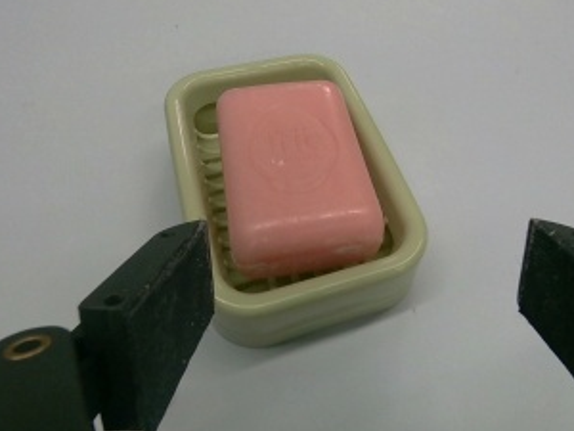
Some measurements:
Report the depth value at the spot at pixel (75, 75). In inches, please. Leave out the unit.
10
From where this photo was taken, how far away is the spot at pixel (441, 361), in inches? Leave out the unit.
6
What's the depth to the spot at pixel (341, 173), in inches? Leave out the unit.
6
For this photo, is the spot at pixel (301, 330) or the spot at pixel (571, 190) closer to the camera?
spot at pixel (301, 330)
